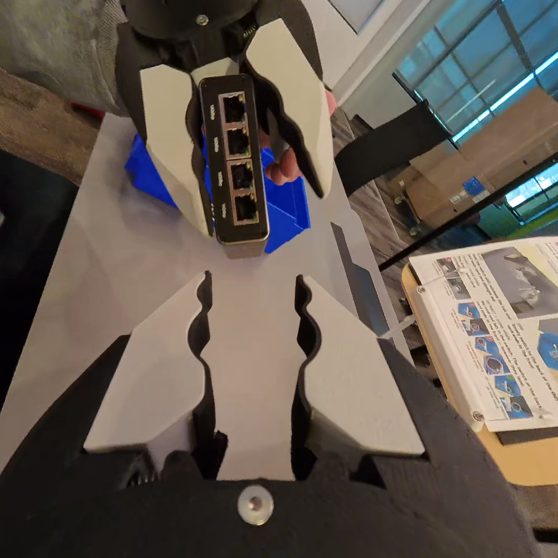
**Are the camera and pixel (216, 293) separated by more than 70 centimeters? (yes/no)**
no

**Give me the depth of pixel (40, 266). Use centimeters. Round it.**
31 centimeters

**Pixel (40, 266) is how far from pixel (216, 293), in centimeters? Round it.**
22 centimeters

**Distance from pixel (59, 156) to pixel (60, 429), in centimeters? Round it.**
155 centimeters

